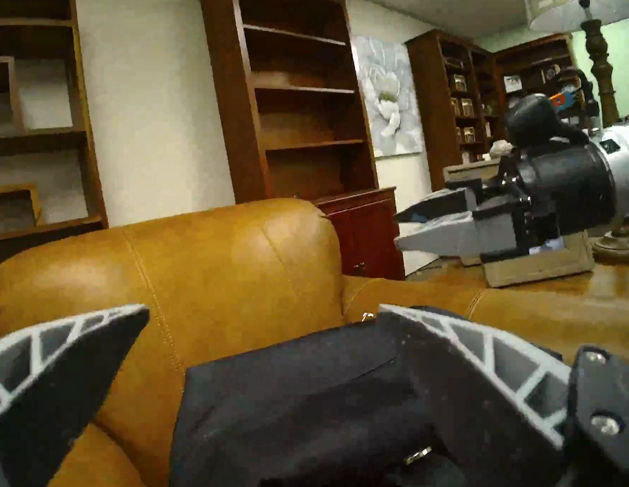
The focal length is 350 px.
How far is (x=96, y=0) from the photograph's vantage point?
1353 millimetres

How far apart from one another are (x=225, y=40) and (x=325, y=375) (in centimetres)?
181.4

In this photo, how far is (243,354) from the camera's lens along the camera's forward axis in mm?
341

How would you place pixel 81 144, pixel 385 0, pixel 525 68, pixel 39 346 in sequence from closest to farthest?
pixel 39 346 → pixel 81 144 → pixel 385 0 → pixel 525 68

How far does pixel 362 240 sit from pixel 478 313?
136.7 centimetres

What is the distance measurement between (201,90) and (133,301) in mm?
1559

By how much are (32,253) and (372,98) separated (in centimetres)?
272.3

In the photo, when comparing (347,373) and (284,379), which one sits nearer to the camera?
(284,379)

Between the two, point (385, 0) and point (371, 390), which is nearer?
point (371, 390)

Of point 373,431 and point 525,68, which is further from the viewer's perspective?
point 525,68

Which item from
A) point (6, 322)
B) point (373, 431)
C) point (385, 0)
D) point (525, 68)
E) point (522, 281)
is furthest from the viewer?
point (525, 68)

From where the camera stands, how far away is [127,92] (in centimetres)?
149.7

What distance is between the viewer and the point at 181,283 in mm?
618

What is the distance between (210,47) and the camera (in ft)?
5.748

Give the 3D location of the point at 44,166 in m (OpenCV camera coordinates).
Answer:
(-1.154, -0.321, 1.267)

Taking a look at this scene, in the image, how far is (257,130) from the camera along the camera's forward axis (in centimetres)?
165.0

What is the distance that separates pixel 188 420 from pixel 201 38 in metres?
2.027

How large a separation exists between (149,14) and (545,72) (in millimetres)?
4242

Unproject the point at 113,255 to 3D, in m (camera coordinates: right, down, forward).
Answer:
(-0.367, 0.028, 0.591)

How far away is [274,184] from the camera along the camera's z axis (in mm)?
2108

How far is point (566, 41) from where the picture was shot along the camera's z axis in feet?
11.196

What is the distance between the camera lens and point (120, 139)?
148.4 centimetres

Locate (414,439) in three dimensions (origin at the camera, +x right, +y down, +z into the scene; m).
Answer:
(0.065, 0.123, 0.218)
